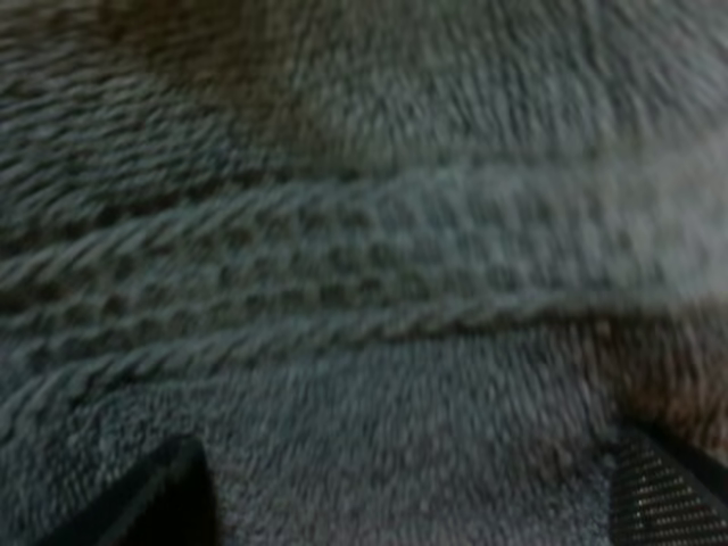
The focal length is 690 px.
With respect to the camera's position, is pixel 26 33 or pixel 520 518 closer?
pixel 26 33

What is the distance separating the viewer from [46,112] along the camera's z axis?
0.093m

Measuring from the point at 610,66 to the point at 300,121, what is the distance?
4.5 cm

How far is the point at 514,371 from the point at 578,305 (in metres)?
0.014

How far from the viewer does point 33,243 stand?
0.095m

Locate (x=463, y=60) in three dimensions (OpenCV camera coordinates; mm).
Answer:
(12, -31, 96)

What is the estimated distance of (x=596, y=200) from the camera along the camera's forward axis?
0.101m

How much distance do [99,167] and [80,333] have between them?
0.92 inches

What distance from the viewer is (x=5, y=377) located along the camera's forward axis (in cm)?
9.8

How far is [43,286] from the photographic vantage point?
0.096 metres

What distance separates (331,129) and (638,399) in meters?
0.062

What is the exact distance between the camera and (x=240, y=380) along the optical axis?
102mm

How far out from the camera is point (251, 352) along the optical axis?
0.332ft

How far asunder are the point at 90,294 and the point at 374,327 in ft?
0.132

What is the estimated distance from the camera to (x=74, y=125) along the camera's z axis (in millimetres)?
93

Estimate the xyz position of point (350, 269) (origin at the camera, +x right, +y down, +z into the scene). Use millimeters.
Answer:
(-4, -2, 99)

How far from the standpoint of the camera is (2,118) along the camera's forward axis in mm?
92

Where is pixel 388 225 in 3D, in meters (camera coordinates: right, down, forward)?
(0.001, -0.008, 0.098)
